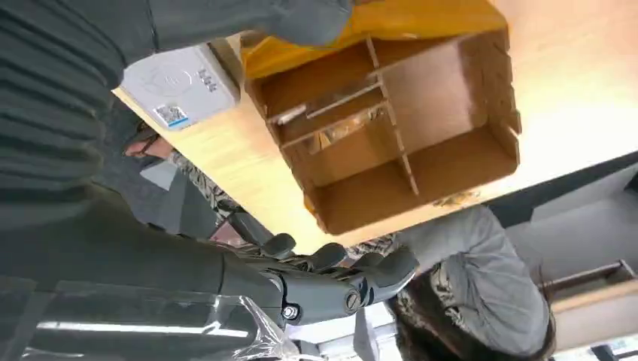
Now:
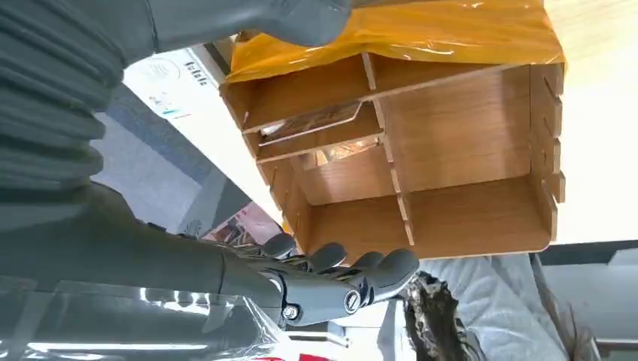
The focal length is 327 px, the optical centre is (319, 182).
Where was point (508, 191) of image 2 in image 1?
[476, 139]
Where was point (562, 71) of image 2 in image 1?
[507, 32]
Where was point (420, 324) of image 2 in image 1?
[404, 301]
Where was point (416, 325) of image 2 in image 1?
[399, 303]
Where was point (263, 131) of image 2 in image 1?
[281, 120]
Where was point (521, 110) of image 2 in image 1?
[475, 73]
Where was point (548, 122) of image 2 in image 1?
[502, 74]
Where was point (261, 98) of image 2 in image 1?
[274, 92]
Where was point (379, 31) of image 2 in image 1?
[377, 20]
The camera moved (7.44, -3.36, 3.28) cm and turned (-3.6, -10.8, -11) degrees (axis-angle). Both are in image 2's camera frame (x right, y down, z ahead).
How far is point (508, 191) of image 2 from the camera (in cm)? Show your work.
Match in image 1: (476, 139)
Lens distortion: small
Corrected for the turn = (476, 139) rotated by (3.6, 10.8, 11) degrees = (570, 153)
Parallax in x = 570 - 508 = 62 px
Pixels from centre = 570 - 319 = 251 px
Depth = (focal length * move right - pixels from centre * move ahead) / parallax = (327 * 7.44 - 251 * 3.28) / 62 = (2432.88 - 823.28) / 62 = 1609.6 / 62 = 26.0 cm
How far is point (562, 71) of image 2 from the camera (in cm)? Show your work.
Match in image 1: (507, 32)
Lens distortion: small
Corrected for the turn = (507, 32) rotated by (3.6, 10.8, 11) degrees = (642, 34)
Parallax in x = 642 - 562 = 80 px
Pixels from centre = 642 - 319 = 323 px
Depth = (focal length * move right - pixels from centre * move ahead) / parallax = (327 * 7.44 - 323 * 3.28) / 80 = (2432.88 - 1059.44) / 80 = 1373.44 / 80 = 17.2 cm
